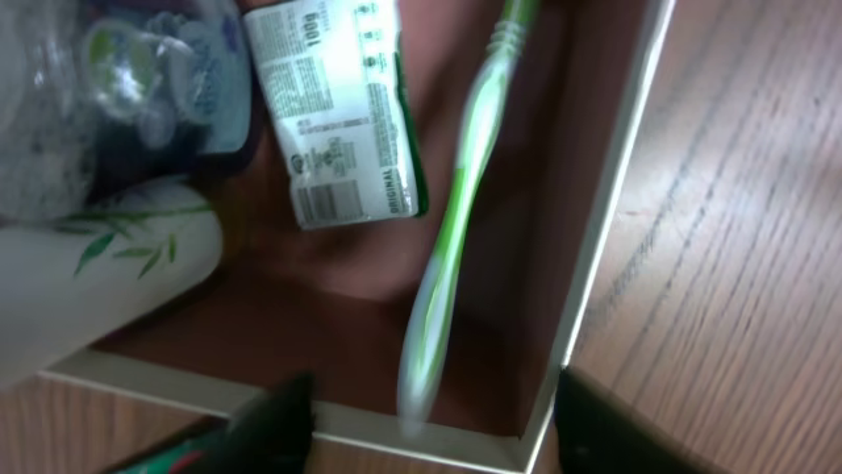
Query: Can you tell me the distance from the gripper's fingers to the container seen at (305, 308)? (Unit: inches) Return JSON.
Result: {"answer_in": 4.6}
